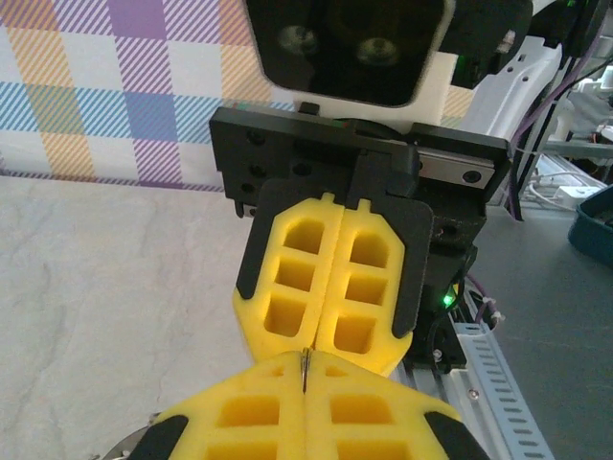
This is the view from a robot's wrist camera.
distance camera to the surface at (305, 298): 10.1 centimetres
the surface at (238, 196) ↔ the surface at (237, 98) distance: 56.9 centimetres
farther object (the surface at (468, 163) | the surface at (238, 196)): the surface at (238, 196)
